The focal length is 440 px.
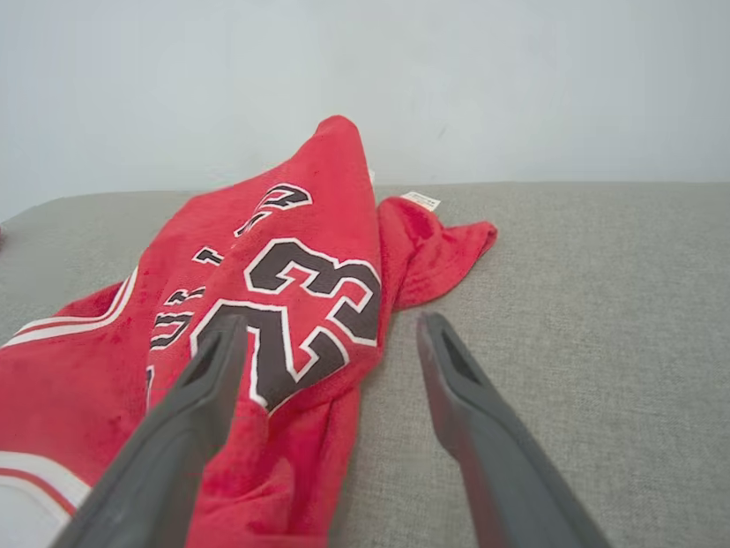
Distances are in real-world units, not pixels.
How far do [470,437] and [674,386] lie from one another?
0.580 feet

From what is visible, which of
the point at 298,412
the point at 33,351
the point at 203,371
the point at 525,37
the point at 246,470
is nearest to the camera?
the point at 203,371

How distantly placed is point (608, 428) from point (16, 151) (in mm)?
1020

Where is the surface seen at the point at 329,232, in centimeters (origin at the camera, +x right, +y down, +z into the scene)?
(-1.9, -2.3, 24.3)

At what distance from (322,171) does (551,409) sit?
0.189 m

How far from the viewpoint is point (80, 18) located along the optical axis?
0.617m

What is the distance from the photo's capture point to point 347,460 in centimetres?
19.0

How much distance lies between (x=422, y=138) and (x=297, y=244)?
39.3 centimetres

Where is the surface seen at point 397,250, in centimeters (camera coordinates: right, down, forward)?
(2.2, -1.5, 28.5)

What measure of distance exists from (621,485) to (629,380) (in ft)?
0.181

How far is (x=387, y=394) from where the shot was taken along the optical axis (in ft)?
0.714

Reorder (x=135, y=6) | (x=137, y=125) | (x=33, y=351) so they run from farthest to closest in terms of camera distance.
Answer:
(x=137, y=125) > (x=135, y=6) > (x=33, y=351)

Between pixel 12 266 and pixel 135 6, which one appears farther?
pixel 135 6

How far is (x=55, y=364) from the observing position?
239 mm

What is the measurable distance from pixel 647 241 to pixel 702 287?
0.054 metres

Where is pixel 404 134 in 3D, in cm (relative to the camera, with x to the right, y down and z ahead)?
(5.2, -18.0, 58.2)

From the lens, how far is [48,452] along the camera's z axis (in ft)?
0.673

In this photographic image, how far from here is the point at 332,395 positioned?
0.202m

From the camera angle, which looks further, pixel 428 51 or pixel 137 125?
pixel 137 125

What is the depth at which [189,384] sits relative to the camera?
8.5 centimetres

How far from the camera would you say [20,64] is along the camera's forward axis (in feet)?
2.255

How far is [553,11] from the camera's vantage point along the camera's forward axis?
0.468m

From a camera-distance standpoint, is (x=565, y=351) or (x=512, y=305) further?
(x=512, y=305)
